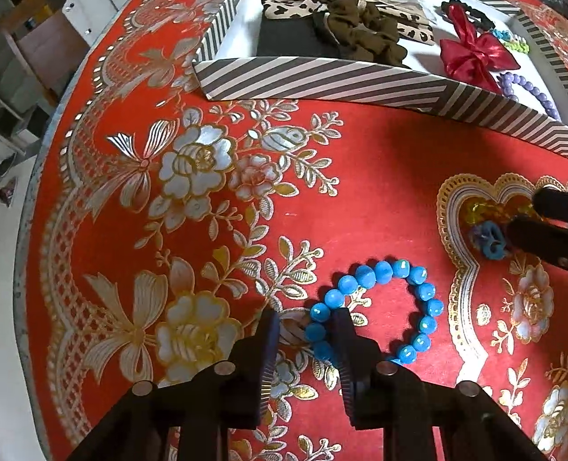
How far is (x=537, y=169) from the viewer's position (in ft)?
0.448

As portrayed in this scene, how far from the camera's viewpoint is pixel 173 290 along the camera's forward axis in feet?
0.448

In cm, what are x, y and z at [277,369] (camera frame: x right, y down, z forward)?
(-0.4, 6.8, 12.2)

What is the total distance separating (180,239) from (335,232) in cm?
8.3

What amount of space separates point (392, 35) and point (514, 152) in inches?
4.87

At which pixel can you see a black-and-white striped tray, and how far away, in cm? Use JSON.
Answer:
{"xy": [329, 76], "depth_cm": 13.6}

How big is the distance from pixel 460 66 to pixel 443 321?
7.05 inches

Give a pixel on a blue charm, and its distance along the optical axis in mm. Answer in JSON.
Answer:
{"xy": [491, 242], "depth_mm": 124}

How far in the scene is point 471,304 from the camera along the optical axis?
12.0cm

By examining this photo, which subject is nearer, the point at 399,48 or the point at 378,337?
the point at 378,337

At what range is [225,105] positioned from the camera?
166mm

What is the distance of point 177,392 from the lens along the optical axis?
2.73 inches

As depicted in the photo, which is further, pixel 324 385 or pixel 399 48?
pixel 399 48

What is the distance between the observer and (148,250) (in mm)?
144

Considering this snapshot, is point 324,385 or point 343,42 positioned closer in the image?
point 324,385

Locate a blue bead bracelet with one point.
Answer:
(396, 298)

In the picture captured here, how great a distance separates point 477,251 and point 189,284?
16.0cm

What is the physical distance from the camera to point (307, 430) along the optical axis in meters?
0.111

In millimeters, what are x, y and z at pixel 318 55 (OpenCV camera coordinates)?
(19, -110, 145)

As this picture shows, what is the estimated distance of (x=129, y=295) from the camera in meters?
0.138
